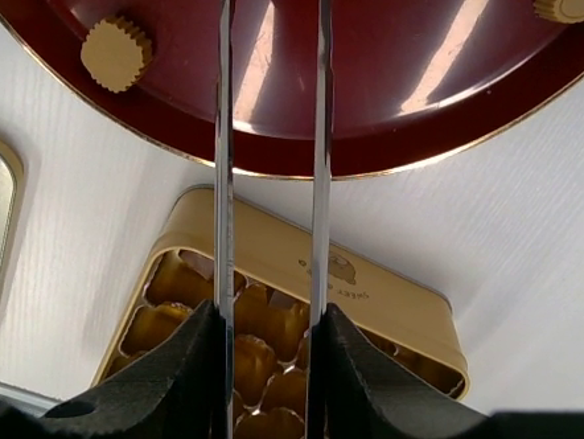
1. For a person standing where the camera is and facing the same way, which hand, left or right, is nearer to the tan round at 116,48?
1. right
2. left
2
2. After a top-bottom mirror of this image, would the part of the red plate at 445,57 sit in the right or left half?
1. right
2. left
1
